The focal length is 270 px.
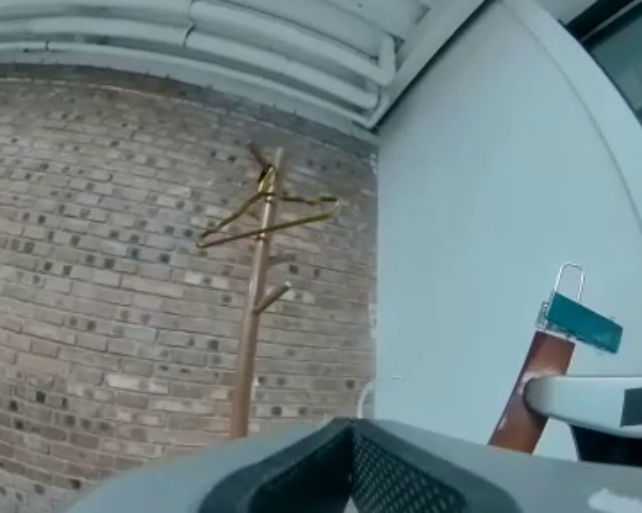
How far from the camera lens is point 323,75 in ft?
3.827

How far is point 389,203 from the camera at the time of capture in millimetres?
1305

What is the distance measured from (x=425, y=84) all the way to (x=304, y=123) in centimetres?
67.1

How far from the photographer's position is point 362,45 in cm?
132.2

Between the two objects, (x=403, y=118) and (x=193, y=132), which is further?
(x=403, y=118)

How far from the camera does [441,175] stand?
99.2cm

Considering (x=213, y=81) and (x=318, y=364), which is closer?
(x=318, y=364)

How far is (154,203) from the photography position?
3.228ft

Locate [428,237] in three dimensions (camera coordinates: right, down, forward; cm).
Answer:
(41.2, -7.8, 98.6)

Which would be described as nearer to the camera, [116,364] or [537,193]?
[537,193]

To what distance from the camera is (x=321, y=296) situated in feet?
3.658

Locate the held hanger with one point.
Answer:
(560, 351)

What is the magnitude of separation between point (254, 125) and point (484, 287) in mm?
1253

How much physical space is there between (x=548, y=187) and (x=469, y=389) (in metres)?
0.599

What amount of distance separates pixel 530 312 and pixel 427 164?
77.3 centimetres

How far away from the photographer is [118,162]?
978 millimetres

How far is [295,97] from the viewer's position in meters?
1.296

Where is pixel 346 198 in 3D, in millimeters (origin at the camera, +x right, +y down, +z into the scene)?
(128, -295, 1353)

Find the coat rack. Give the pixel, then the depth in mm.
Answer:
(250, 303), 482 mm
